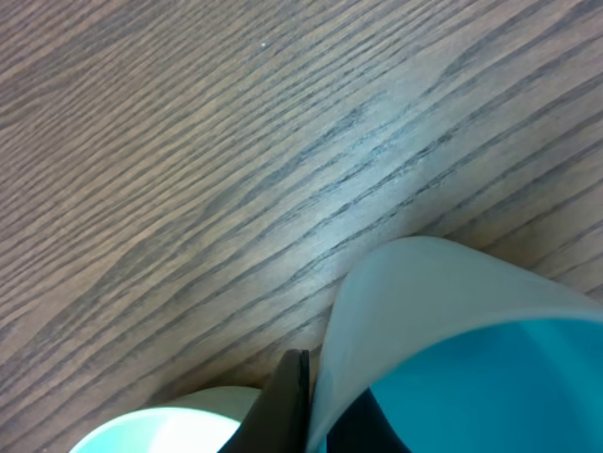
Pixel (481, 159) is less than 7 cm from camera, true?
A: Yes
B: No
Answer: B
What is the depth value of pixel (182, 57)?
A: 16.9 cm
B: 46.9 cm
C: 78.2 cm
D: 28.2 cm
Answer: A
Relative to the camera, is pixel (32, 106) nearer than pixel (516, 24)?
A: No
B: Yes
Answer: A
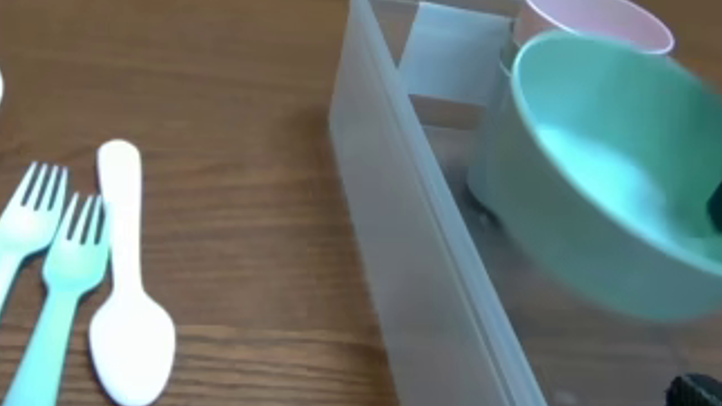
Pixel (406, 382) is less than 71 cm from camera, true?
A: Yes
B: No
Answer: A
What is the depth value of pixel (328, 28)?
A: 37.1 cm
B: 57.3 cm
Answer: B
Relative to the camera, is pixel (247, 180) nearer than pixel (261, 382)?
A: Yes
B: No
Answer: B
